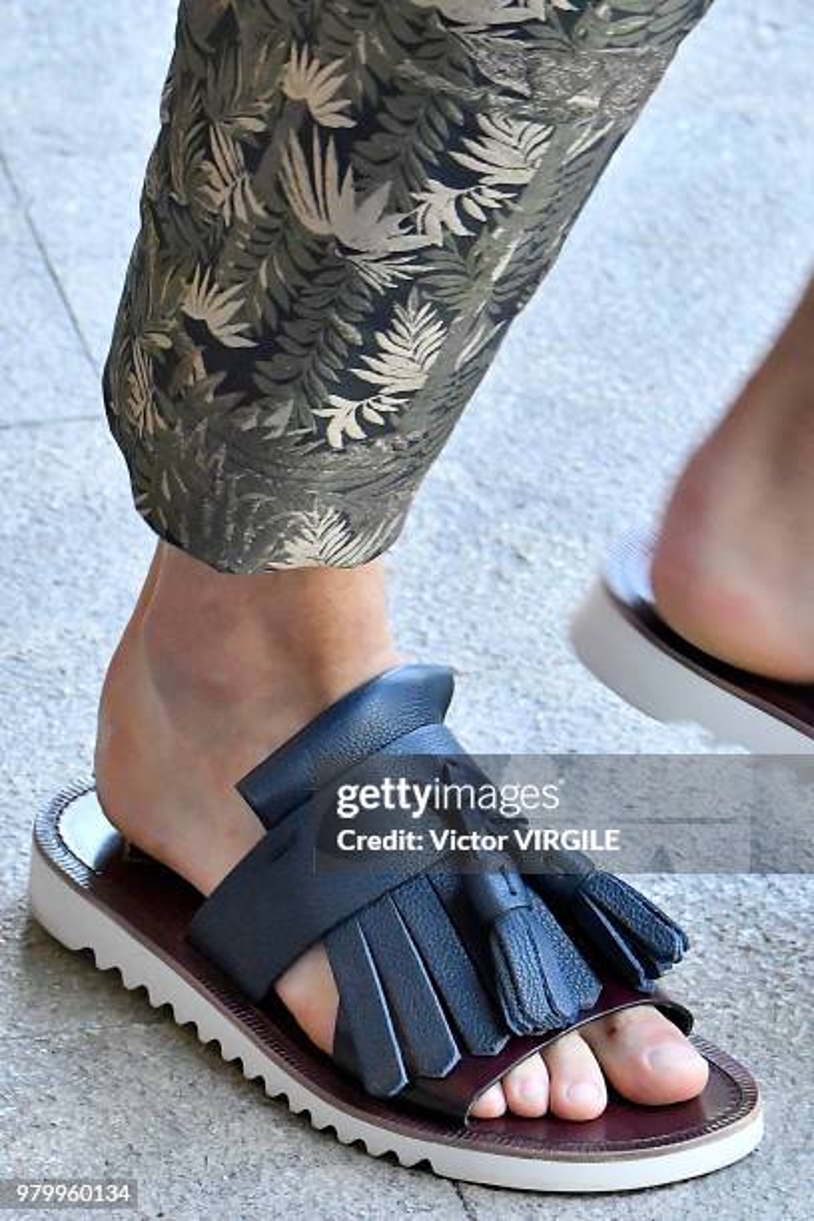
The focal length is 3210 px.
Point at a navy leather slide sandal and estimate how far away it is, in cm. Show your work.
Position in the image: (396, 966)
Edge pixels: (54, 805), (755, 1134)
Size in pixels = √((755 - 54)² + (1134 - 805)²) = 774 px
Real size ≈ 25.5 cm
Depth = focal length · real size / size in pixels = 3210 · 25.5 / 774 = 105.8 cm
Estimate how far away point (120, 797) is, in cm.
111.1
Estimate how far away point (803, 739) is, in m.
1.10
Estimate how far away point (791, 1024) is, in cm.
112.3
